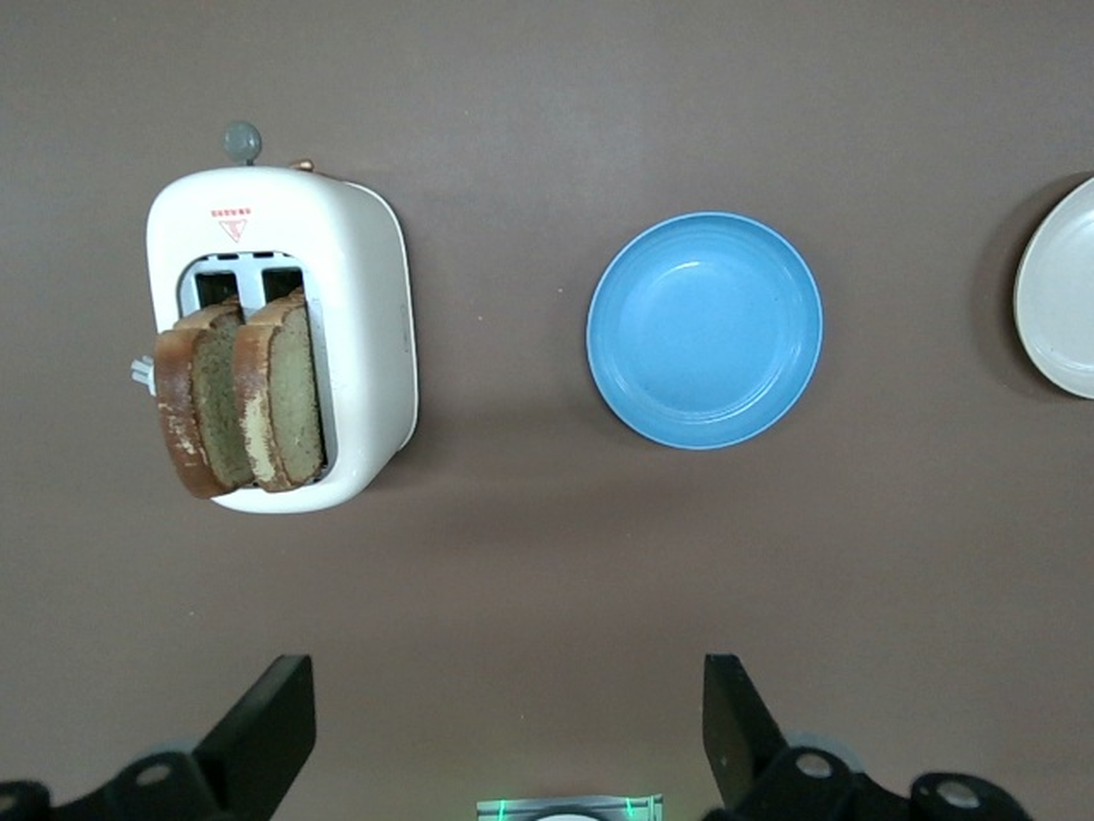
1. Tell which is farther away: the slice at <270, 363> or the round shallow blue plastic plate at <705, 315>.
The round shallow blue plastic plate
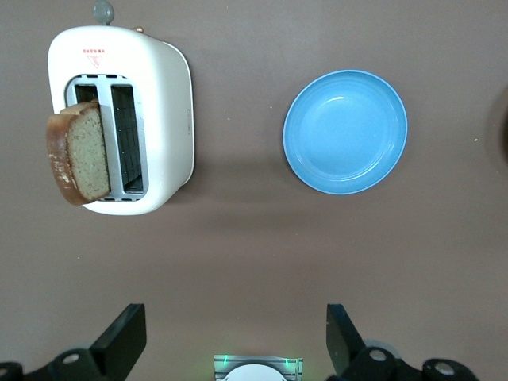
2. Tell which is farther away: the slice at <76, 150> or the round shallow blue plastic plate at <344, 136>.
The round shallow blue plastic plate
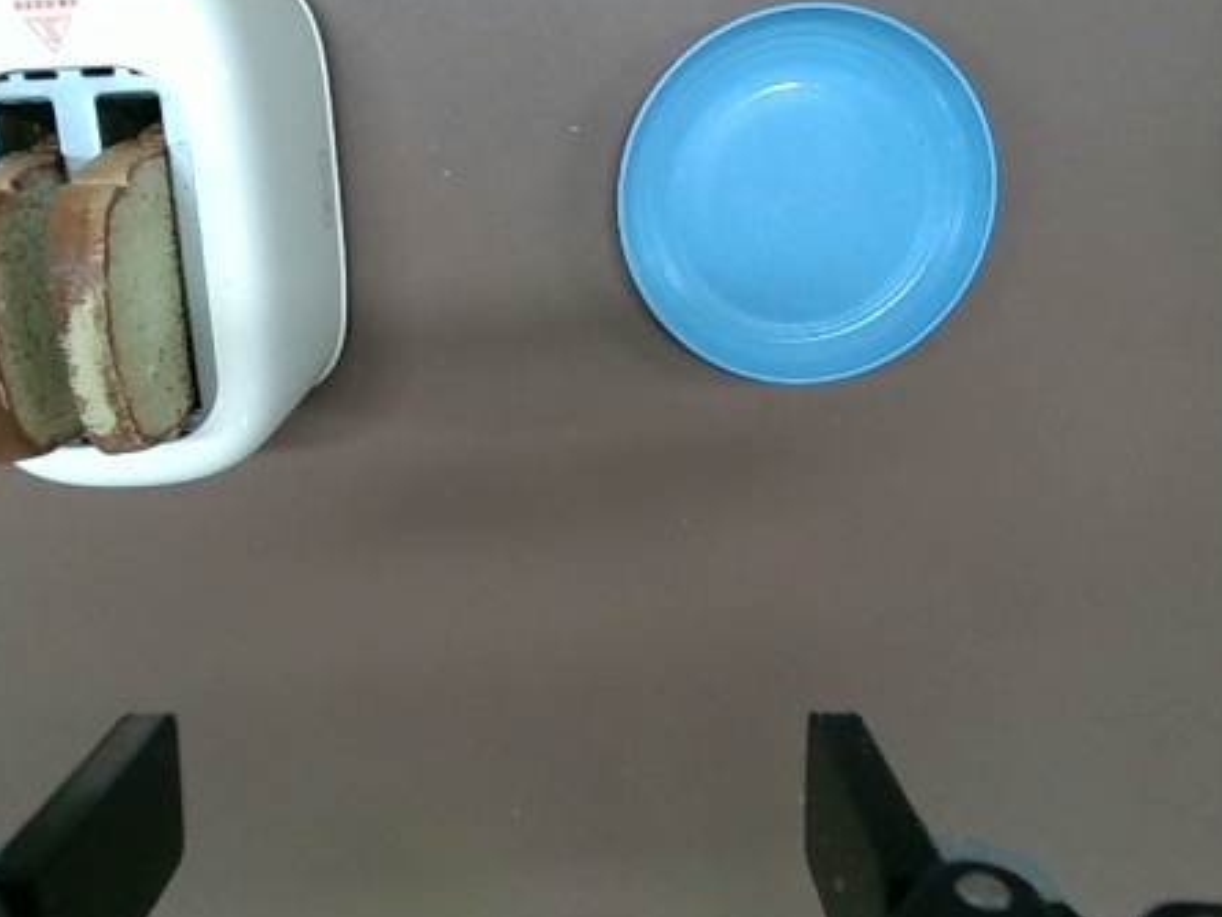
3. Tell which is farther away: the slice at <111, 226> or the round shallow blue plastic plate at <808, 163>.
The round shallow blue plastic plate
